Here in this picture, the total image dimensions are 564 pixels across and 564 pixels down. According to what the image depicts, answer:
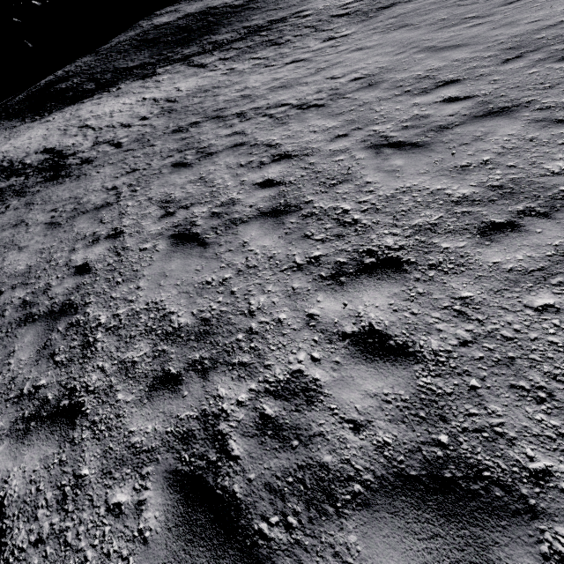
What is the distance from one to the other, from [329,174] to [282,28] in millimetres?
23762

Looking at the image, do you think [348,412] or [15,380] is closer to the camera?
[348,412]

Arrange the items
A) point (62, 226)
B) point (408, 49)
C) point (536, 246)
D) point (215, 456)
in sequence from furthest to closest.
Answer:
point (408, 49), point (62, 226), point (536, 246), point (215, 456)

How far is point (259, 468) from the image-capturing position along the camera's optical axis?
231 centimetres

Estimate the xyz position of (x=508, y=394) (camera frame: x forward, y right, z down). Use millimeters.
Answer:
(2109, 1691, 840)

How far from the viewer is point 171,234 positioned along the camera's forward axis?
17.9ft

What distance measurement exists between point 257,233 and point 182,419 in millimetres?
2861

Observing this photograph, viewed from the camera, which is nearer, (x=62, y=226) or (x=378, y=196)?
(x=378, y=196)

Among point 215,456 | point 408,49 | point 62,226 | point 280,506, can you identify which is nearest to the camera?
point 280,506

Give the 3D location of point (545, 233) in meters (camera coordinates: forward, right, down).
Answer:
(2.94, 2.75, -0.51)

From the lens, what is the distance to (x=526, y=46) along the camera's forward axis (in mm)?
6410

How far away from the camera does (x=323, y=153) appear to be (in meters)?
5.82

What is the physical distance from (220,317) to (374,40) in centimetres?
1399

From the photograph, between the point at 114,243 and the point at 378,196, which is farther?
the point at 114,243

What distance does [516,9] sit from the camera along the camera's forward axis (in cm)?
856

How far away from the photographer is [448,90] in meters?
6.07

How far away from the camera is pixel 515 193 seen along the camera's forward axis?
3.45 m

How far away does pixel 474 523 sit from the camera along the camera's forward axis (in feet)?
5.70

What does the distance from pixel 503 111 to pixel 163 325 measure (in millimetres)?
6494

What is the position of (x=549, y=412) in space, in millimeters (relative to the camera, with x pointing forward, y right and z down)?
(1966, 1864, 912)

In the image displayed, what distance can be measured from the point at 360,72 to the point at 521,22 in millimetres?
4188

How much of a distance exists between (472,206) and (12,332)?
7.45m

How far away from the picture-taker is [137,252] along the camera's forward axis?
17.7 ft
